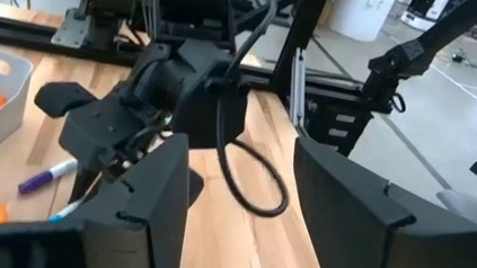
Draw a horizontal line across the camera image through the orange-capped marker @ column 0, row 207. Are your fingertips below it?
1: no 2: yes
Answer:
1
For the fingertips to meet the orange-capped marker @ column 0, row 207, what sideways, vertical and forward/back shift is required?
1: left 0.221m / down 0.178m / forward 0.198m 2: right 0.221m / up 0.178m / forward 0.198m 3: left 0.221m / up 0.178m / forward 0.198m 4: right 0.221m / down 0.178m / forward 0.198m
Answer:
1
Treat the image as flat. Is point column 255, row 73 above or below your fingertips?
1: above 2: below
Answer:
1
